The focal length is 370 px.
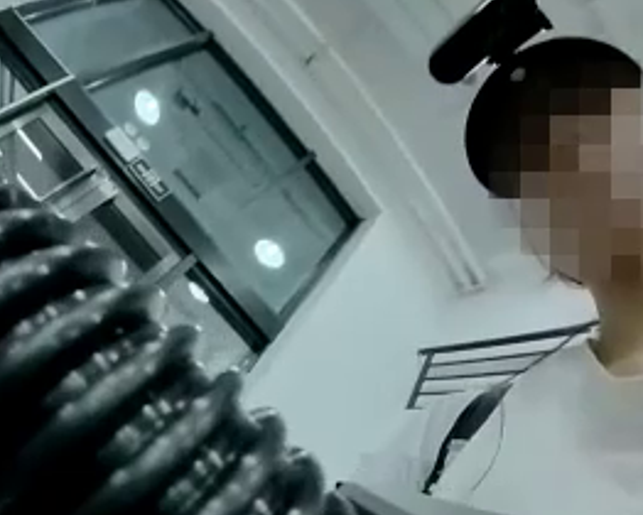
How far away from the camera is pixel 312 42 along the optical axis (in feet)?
12.409

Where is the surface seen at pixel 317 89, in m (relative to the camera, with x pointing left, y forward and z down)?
(0.005, 4.106, -1.903)

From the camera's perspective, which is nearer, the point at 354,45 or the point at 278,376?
the point at 278,376

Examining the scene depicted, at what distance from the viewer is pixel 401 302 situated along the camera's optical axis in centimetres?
397.4

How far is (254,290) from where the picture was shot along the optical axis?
3060mm

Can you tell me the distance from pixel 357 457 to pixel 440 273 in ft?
8.438

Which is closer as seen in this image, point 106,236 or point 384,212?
point 106,236

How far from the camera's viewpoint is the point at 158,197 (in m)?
2.736

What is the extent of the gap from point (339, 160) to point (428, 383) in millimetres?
2557

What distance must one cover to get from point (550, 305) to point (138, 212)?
3.887 metres

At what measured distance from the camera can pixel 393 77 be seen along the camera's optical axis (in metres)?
4.088

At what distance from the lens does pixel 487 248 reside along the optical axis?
469.3 centimetres

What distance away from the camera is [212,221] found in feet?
10.728

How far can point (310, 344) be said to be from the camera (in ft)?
9.807

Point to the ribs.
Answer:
[40,400]

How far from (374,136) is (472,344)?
2.461 meters

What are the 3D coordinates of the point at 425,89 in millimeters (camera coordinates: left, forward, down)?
(-1183, 4050, -1873)
